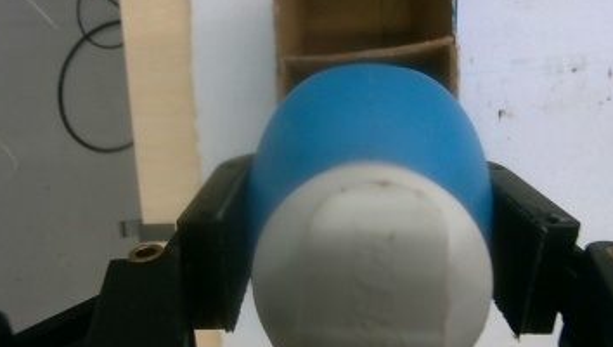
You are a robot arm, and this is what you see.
Operator: Going by depth from the camera, is the box at [364, 28] the nearer one relative to the white cap at [374, 266]? Return JSON.
Robot: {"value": false}
